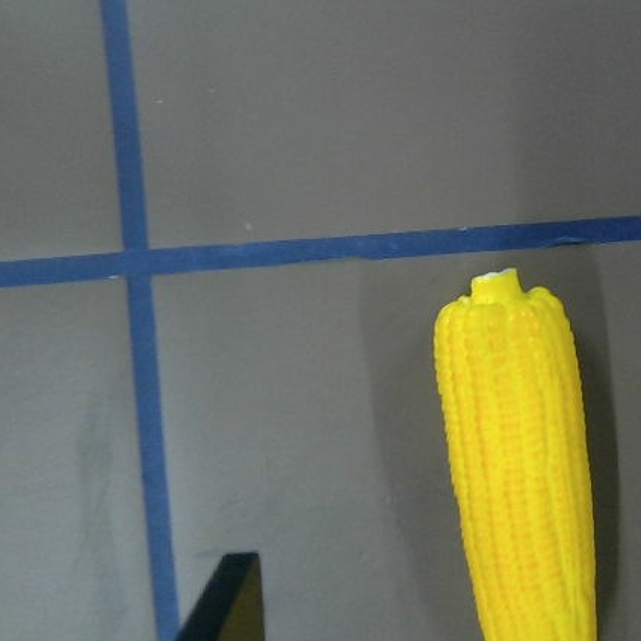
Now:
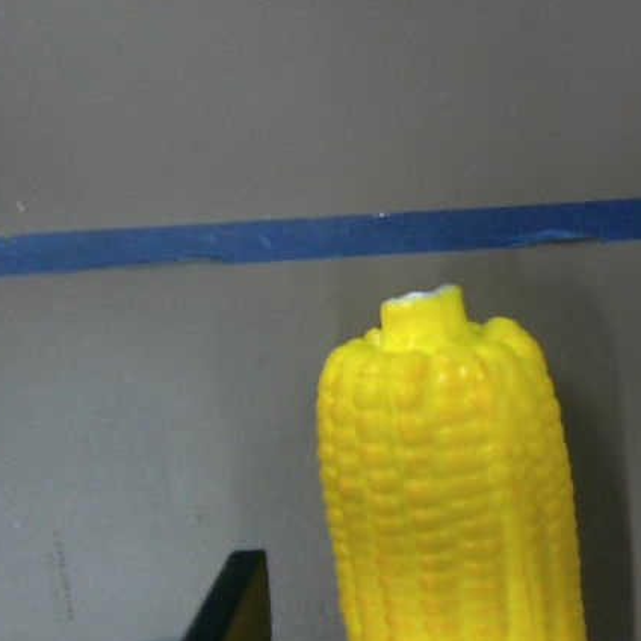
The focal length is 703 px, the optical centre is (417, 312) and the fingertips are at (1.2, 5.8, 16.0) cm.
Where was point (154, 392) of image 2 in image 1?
[325, 340]
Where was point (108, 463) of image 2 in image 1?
[295, 386]
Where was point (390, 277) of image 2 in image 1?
[468, 267]
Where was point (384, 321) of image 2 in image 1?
[473, 289]
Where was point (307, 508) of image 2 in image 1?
[415, 411]
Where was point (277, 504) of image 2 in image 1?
[399, 407]
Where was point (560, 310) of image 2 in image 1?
[572, 284]
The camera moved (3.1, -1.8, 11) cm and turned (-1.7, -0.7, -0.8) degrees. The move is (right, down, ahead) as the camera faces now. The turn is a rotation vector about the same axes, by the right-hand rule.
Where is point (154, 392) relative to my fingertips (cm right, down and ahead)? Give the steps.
Match in image 1: (325, 340)
Lens distortion: small
Without the rotation = (325, 340) rotated by (1.7, 0.7, 0.8) degrees = (334, 318)
Parallax in x = 334 - 154 = 180 px
Pixels from centre = 334 - 417 = -83 px
Depth = (focal length * move right - pixels from centre * move ahead) / parallax = (703 * 3.1 - (-83) * 11) / 180 = (2179.3 - (-913)) / 180 = 3092.3 / 180 = 17.2 cm
Right of the camera = (x - centre x) * depth / focal length = (154 - 417) * 17.2 / 703 = -6.4 cm
Down from the camera = (y - centre y) * depth / focal length = (392 - 312) * 17.2 / 703 = 2.0 cm
Offset = (right, down, depth) - fingertips = (-6.4, 2.0, 17.2) - (1.2, 5.8, 16.0) = (-7.6, -3.8, 1.2) cm
Between the fingers? no
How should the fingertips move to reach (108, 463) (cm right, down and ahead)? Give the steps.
Match in image 1: (295, 386)
Lens distortion: small
Without the rotation = (295, 386) rotated by (1.7, 0.7, 0.8) degrees = (303, 363)
Parallax in x = 303 - 108 = 195 px
Pixels from centre = 303 - 417 = -114 px
Depth = (focal length * move right - pixels from centre * move ahead) / parallax = (703 * 3.1 - (-114) * 11) / 195 = (2179.3 - (-1254)) / 195 = 3433.3 / 195 = 17.6 cm
Right of the camera = (x - centre x) * depth / focal length = (108 - 417) * 17.6 / 703 = -7.7 cm
Down from the camera = (y - centre y) * depth / focal length = (463 - 312) * 17.6 / 703 = 3.8 cm
Offset = (right, down, depth) - fingertips = (-7.7, 3.8, 17.6) - (1.2, 5.8, 16.0) = (-8.9, -2.0, 1.6) cm
Between the fingers? no
